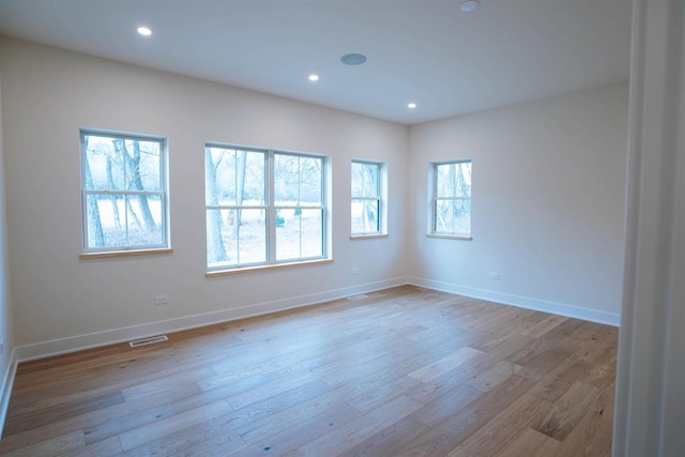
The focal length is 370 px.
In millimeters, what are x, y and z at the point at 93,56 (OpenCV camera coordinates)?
(-2300, -1593, 3410)

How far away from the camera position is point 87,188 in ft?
11.5

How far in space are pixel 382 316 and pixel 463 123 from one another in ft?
10.1

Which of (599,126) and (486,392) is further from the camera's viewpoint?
(599,126)

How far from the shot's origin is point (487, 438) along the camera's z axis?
2.19 metres

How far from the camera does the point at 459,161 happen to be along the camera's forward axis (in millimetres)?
5629

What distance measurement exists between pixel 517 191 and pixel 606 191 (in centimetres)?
99

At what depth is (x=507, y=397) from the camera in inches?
104

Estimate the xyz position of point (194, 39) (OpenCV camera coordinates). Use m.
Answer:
(-1.24, -1.59, 3.10)

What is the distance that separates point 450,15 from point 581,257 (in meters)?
3.30

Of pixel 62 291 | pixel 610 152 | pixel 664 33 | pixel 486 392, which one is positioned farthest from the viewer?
pixel 610 152

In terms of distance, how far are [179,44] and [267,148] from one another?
158 cm

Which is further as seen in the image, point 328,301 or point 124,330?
point 328,301

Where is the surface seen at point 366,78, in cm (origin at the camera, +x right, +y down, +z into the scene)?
(26, -162, 399)

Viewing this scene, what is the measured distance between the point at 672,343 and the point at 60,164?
4.13 metres

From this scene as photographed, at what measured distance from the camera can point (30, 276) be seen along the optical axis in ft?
10.5

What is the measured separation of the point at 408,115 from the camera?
5.53m

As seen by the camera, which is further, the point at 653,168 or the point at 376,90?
the point at 376,90

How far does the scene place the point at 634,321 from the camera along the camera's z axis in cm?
41

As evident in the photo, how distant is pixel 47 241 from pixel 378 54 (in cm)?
339

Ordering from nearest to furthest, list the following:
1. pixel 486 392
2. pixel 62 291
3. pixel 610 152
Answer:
pixel 486 392
pixel 62 291
pixel 610 152

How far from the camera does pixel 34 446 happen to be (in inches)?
83.0

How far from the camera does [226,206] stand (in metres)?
4.36
